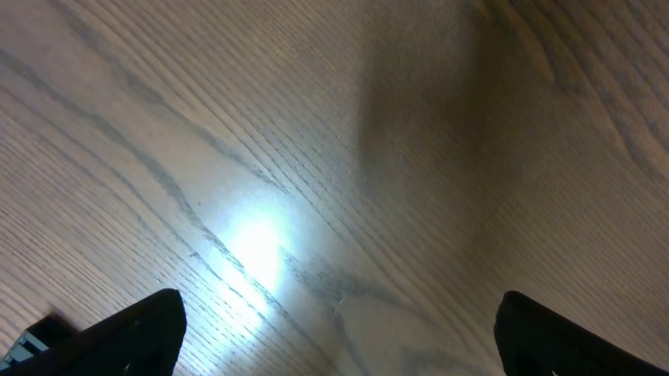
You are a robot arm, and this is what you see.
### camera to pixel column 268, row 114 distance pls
Roughly 24.2cm from the viewpoint.

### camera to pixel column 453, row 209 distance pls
Roughly 24.8cm from the viewpoint.

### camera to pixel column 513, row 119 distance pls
Roughly 23.8cm from the viewpoint.

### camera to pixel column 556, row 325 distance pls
Roughly 7.2cm from the viewpoint.

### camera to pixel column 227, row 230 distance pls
Roughly 25.5cm from the viewpoint.

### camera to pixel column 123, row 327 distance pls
Roughly 7.1cm from the viewpoint.

